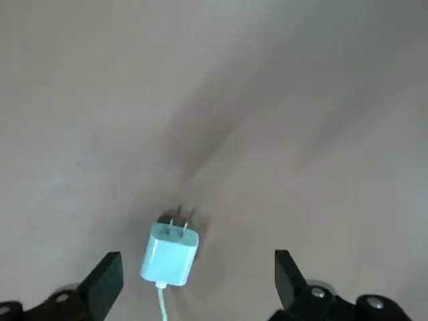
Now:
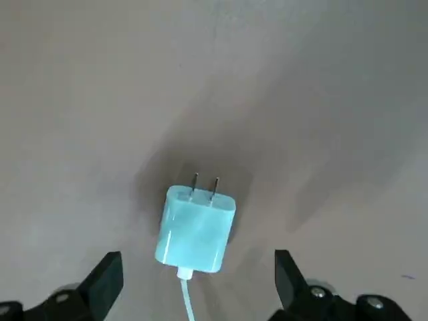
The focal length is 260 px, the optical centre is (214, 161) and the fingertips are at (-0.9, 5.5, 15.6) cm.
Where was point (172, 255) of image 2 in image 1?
[152, 273]
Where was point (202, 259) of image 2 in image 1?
[173, 277]
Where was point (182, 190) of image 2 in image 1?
[162, 229]
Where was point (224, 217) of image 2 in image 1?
[189, 250]
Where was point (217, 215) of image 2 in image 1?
[184, 249]
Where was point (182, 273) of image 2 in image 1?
[159, 286]
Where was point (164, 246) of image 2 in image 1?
[147, 265]
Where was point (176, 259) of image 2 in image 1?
[156, 277]
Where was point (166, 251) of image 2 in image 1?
[149, 271]
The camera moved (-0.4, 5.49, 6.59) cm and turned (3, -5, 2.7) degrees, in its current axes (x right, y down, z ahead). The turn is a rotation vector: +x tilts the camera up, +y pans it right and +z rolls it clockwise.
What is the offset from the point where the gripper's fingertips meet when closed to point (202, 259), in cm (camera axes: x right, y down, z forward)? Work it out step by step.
Same point in image 1: (173, 277)
Lens distortion: small
With the camera's turn undone = (173, 277) rotated by (-3, 5, -2.7) degrees = (201, 294)
Parallax in y = 294 - 259 = 35 px
Pixels from centre = 294 - 161 = 133 px
Depth = (focal length * move down - pixels from centre * move ahead) / parallax = (260 * 5.49 - 133 * 6.59) / 35 = (1427.4 - 876.47) / 35 = 550.93 / 35 = 15.7 cm
Right of the camera = (x - centre x) * depth / focal length = (202 - 214) * 15.7 / 260 = -0.7 cm
Down from the camera = (y - centre y) * depth / focal length = (259 - 161) * 15.7 / 260 = 5.9 cm
Offset = (right, down, depth) - fingertips = (-0.7, 5.9, 15.7) - (-0.9, 5.5, 15.6) = (0.2, 0.4, 0.1) cm
Would closing now pinch that exact spot? yes
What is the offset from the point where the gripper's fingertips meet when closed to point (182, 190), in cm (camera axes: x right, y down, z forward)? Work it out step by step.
Same point in image 1: (162, 229)
Lens distortion: small
With the camera's turn undone = (162, 229) rotated by (-3, 5, -2.7) degrees = (188, 245)
Parallax in y = 245 - 190 = 55 px
Pixels from centre = 245 - 161 = 84 px
Depth = (focal length * move down - pixels from centre * move ahead) / parallax = (260 * 5.49 - 84 * 6.59) / 55 = (1427.4 - 553.56) / 55 = 873.84 / 55 = 15.9 cm
Right of the camera = (x - centre x) * depth / focal length = (182 - 214) * 15.9 / 260 = -2.0 cm
Down from the camera = (y - centre y) * depth / focal length = (190 - 161) * 15.9 / 260 = 1.8 cm
Offset = (right, down, depth) - fingertips = (-2.0, 1.8, 15.9) - (-0.9, 5.5, 15.6) = (-1.1, -3.7, 0.3) cm
Would closing now pinch that exact spot? no
